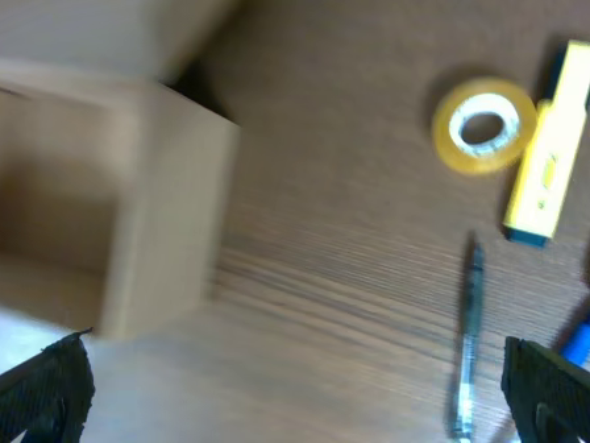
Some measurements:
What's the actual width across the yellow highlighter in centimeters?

2.6

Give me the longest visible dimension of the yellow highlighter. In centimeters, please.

11.7

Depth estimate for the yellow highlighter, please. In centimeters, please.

24.6

